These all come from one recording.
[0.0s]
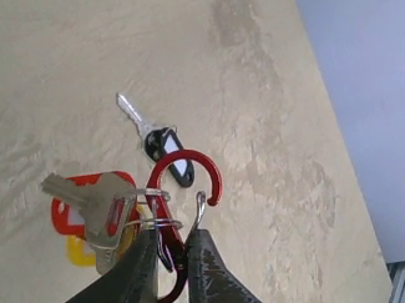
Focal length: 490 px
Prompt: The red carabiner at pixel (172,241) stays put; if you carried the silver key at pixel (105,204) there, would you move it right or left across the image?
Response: right

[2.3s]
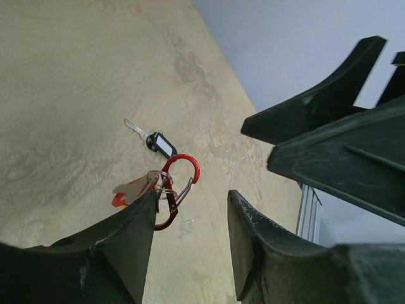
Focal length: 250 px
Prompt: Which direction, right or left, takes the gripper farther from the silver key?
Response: right

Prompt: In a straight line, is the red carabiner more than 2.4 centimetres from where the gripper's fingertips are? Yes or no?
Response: no

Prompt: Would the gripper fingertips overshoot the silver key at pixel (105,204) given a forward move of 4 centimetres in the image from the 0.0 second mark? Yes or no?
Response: yes

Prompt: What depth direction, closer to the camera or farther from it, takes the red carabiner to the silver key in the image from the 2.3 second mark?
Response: farther

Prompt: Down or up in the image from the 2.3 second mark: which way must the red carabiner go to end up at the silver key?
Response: up

